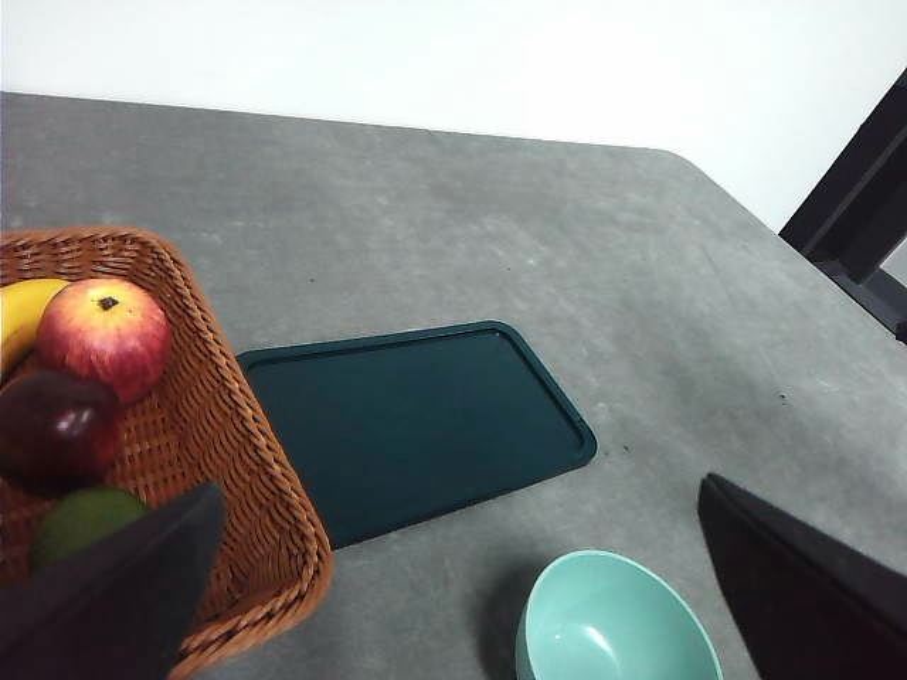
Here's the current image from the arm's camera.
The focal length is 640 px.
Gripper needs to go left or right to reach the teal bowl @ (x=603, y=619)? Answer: right
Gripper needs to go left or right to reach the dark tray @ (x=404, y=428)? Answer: left
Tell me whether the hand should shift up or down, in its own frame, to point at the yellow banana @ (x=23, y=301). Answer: down
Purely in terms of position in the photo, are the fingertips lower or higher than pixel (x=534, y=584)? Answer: higher
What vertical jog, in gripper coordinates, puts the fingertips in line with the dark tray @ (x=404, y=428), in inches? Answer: down by 6.3
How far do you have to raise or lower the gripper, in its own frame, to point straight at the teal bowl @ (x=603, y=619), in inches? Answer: down by 9.4
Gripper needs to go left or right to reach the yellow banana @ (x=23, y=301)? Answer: left
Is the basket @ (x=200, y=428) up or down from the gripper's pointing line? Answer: down
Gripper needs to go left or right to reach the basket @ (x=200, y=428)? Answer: left
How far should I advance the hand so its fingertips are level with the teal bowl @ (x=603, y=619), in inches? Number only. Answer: 8.6
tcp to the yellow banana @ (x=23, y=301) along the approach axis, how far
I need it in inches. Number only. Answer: 10.4
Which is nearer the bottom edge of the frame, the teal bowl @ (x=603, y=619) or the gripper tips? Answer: the teal bowl @ (x=603, y=619)
